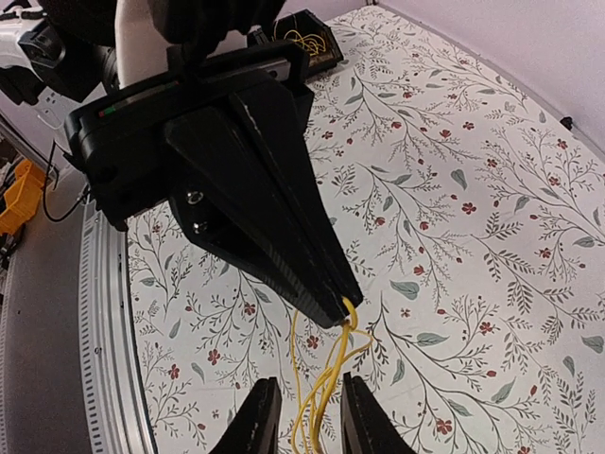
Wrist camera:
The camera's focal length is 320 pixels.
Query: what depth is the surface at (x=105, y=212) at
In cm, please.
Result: Depth: 10.6 centimetres.
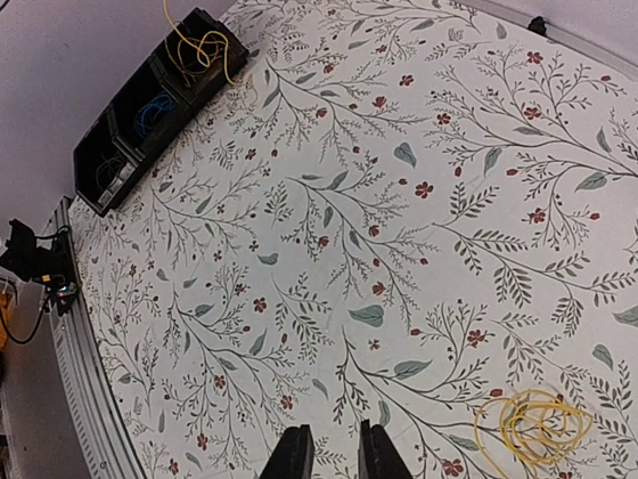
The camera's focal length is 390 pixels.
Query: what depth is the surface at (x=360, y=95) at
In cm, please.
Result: Depth: 42.8 centimetres.
